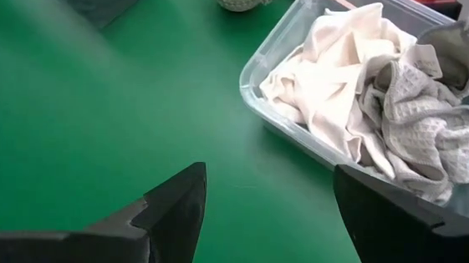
[request] In the gripper's camera frame: up or down to point at the cloth at <355, 41>?
(A) up
(B) down
[reply] A
[request] Along the tool's pointing axis, how far past the tip is the cloth at <355, 41>?
(A) 356 millimetres
(B) 202 millimetres
[reply] B
[request] Which side would I find the cloth at <355, 41> on relative to my fingers, left or right?
(A) right
(B) left
[reply] A
